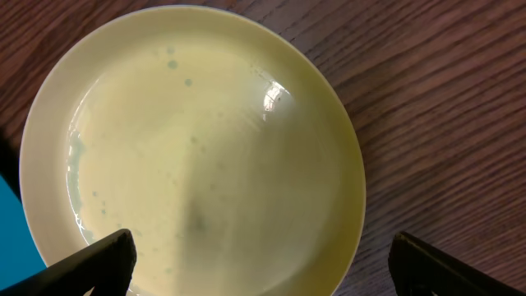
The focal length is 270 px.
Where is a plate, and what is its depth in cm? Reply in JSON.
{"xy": [191, 148], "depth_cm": 15.9}
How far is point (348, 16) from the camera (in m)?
0.144
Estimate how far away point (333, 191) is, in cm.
14.5
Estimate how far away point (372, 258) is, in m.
0.159
